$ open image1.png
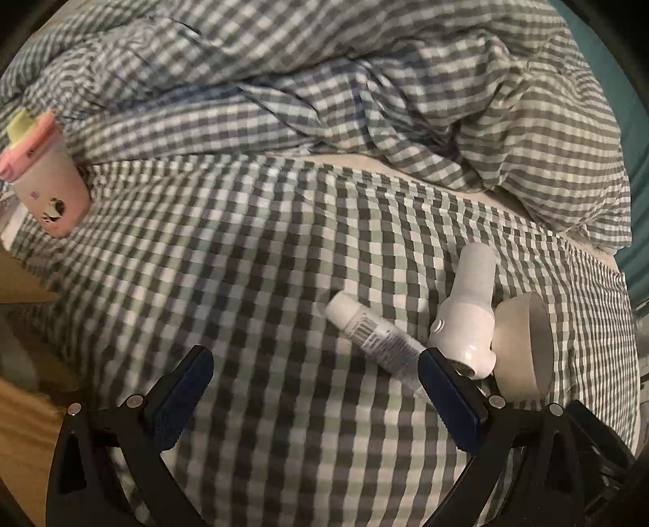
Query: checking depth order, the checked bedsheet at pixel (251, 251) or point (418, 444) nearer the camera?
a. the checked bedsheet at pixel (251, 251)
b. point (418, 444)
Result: b. point (418, 444)
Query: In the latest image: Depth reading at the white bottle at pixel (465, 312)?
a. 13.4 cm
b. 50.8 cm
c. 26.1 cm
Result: a. 13.4 cm
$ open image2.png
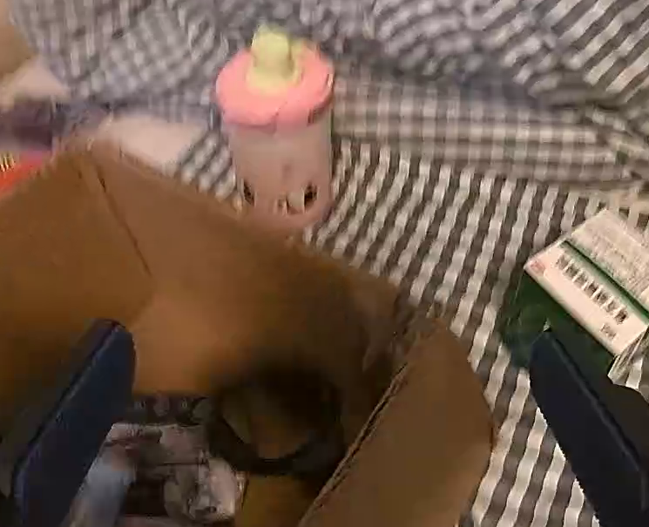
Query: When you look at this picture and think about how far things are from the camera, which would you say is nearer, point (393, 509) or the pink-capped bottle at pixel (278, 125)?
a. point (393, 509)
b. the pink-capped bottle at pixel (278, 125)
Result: a. point (393, 509)
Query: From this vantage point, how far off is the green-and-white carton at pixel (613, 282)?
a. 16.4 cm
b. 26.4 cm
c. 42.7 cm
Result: b. 26.4 cm
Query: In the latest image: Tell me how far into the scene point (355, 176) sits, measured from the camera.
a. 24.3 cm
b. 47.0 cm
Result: b. 47.0 cm
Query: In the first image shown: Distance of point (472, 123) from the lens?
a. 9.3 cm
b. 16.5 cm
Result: b. 16.5 cm
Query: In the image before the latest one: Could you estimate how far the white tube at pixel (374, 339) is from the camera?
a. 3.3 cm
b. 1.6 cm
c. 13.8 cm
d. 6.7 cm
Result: c. 13.8 cm
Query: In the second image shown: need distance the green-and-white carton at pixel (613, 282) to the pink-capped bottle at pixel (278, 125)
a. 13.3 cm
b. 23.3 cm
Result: b. 23.3 cm
